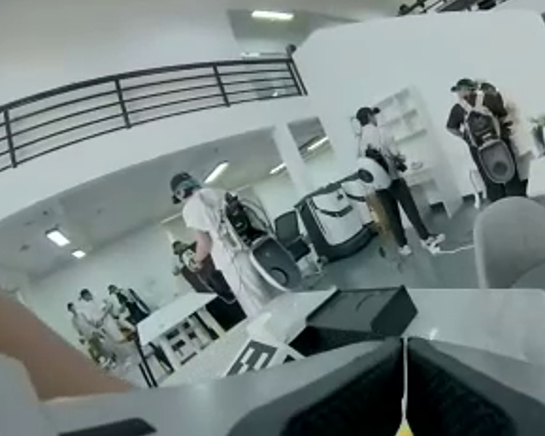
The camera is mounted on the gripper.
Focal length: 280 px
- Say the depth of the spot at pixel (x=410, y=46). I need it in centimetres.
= 319.1
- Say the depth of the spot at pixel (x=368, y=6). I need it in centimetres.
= 631.1
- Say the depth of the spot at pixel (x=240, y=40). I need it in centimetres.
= 569.3
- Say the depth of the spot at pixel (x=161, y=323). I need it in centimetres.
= 233.5
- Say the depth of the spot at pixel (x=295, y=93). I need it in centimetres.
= 538.9
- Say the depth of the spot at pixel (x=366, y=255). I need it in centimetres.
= 371.8
